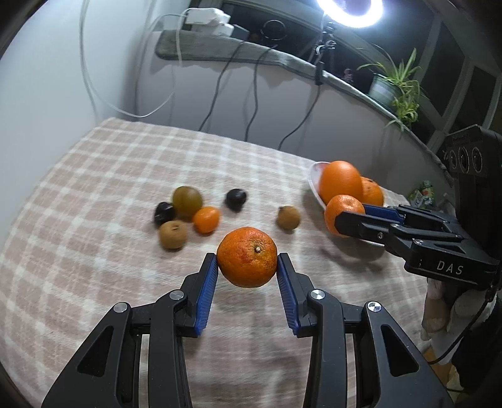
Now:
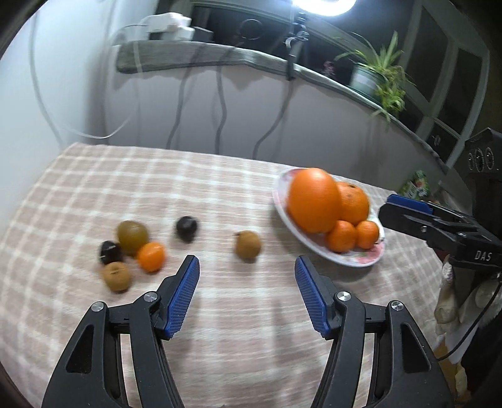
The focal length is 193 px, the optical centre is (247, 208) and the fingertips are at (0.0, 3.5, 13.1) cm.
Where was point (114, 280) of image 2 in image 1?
[173, 237]
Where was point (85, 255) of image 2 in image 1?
[135, 215]
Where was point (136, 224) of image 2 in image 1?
[193, 189]
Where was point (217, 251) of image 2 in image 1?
[262, 221]
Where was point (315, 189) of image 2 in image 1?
[342, 178]
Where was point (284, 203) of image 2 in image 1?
[317, 187]
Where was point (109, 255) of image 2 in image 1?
[165, 215]
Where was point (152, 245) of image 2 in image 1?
[209, 209]
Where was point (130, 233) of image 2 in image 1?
[188, 197]
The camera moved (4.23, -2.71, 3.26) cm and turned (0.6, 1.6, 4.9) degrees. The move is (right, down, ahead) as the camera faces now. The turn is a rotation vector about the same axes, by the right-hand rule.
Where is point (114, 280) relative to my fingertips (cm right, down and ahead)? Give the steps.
Same point in image 1: (173, 237)
Lens distortion: too large to triangulate
Depth by eye ≈ 12.1 cm
Right of the camera ≈ -10.7 cm
Down from the camera ≈ 5.9 cm
Offset = (right, down, depth) - fingertips = (-10.7, 5.9, 12.1) - (0.0, 3.5, 13.1) = (-10.7, 2.4, -1.0) cm
Would closing now pinch that exact spot? no
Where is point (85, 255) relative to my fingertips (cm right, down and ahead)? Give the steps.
Same point in image 1: (135, 215)
Lens distortion: too large to triangulate
Depth by eye ≈ 13.8 cm
Right of the camera ≈ -16.1 cm
Down from the camera ≈ 4.6 cm
Offset = (right, down, depth) - fingertips = (-16.1, 4.6, 13.8) - (0.0, 3.5, 13.1) = (-16.1, 1.1, 0.7) cm
Would closing now pinch that exact spot? no
